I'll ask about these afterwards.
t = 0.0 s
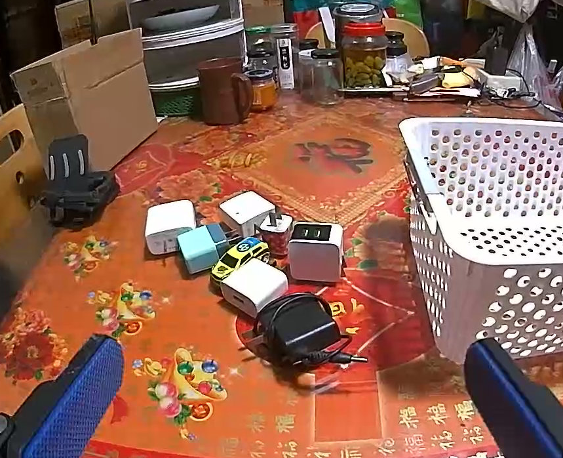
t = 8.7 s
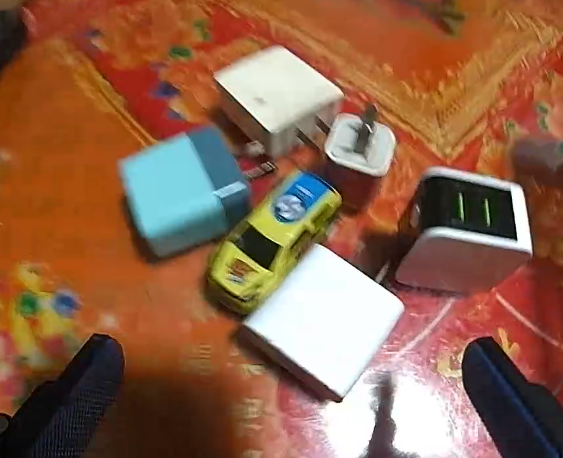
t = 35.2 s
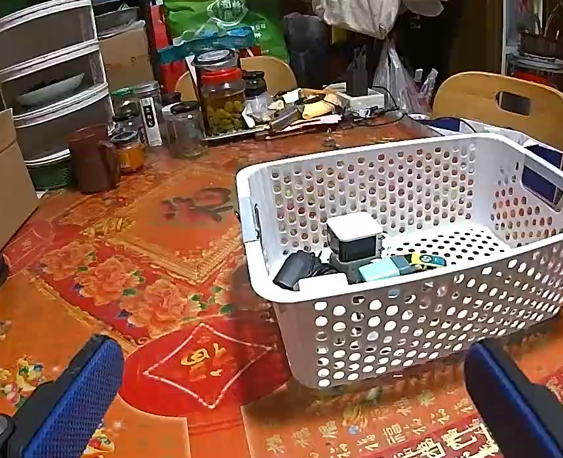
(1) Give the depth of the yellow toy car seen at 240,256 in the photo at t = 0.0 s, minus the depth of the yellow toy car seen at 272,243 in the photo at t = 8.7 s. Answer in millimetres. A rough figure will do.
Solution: 225 millimetres
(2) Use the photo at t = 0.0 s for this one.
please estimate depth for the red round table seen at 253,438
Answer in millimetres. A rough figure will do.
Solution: 254 millimetres
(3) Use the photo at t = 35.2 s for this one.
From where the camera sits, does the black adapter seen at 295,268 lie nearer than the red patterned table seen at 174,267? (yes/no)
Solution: yes
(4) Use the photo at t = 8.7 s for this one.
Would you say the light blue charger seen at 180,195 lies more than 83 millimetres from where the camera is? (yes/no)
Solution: yes
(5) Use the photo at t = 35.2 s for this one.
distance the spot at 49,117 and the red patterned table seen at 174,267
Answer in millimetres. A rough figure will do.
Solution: 471 millimetres
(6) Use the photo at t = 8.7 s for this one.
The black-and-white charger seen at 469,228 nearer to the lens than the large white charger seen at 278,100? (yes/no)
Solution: yes
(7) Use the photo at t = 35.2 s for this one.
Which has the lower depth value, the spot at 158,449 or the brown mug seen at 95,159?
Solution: the spot at 158,449
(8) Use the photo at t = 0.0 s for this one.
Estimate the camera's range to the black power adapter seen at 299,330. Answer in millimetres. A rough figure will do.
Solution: 281 millimetres
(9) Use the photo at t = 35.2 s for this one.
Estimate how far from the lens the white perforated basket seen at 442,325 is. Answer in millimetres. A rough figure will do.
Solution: 275 millimetres
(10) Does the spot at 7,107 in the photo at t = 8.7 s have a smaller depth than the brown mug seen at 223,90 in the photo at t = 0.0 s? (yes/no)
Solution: yes
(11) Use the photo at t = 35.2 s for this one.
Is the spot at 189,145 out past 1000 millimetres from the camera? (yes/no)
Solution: no
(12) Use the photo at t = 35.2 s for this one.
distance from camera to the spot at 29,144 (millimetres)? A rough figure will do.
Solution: 718 millimetres
